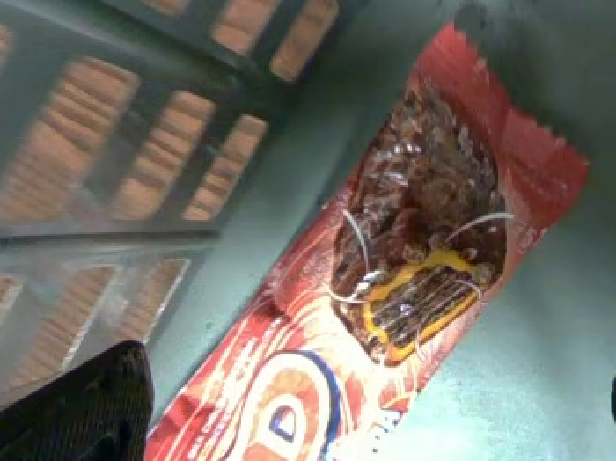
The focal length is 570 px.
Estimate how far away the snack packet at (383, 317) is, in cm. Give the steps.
Real size: about 4.3 cm
Opposite edges: (289, 250), (442, 360)
Size in pixels = sqrt((442 - 289)^2 + (360 - 250)^2) = 188 px
Depth = focal length * real size / size in pixels = 570 * 4.3 / 188 = 13.0 cm
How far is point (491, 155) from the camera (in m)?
0.129
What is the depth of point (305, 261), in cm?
13.1
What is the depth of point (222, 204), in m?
0.128
